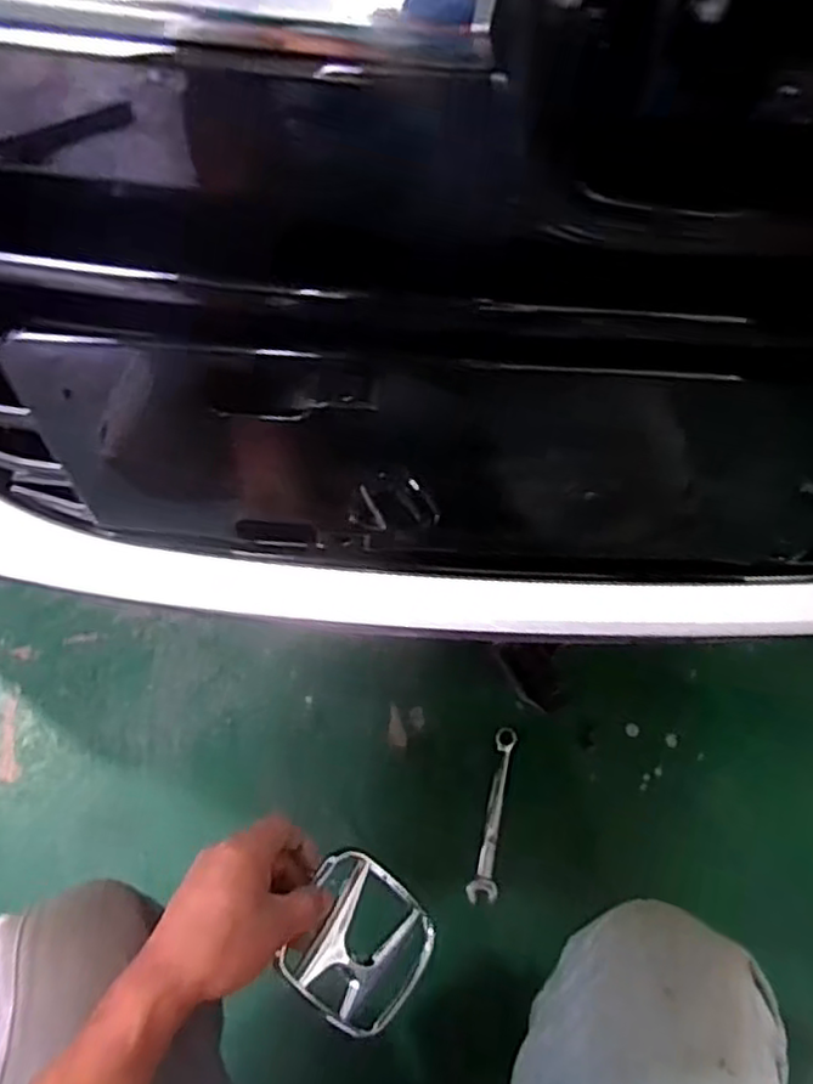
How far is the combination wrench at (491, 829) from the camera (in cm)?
84.8
